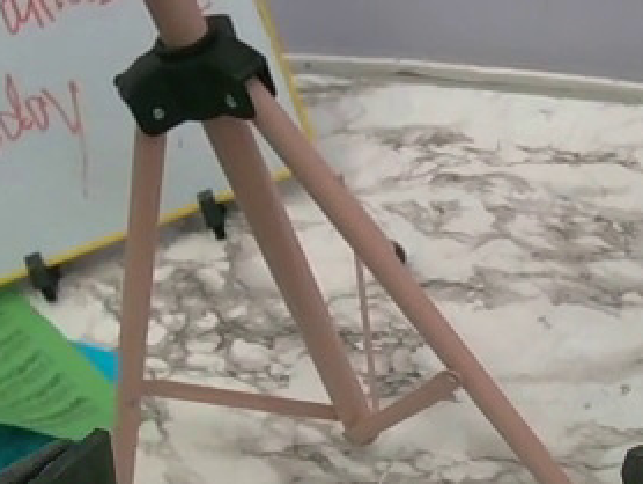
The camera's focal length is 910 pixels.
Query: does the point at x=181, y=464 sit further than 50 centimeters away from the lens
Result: yes
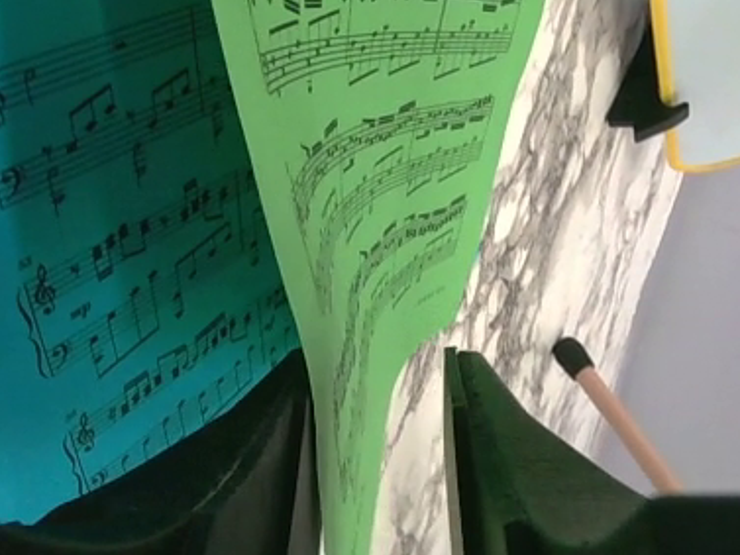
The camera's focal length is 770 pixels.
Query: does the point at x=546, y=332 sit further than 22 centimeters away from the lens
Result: yes
